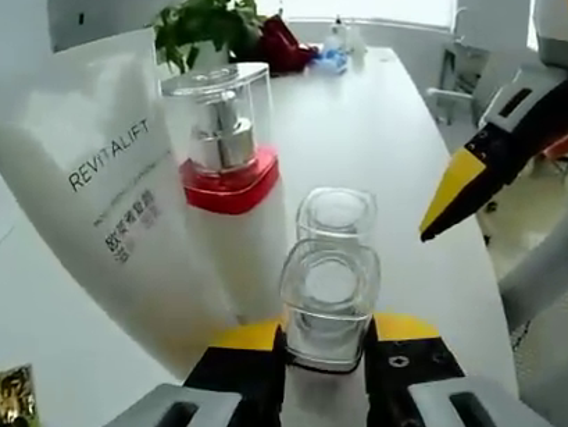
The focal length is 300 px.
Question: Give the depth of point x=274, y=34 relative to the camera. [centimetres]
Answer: 79.0 centimetres

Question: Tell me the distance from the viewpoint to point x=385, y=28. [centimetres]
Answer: 175.0 centimetres

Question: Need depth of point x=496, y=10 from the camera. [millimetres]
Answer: 1345 millimetres

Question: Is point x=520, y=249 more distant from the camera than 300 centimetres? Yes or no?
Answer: no

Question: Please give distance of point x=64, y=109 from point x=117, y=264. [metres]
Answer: 0.040 metres

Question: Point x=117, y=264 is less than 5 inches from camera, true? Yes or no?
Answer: yes

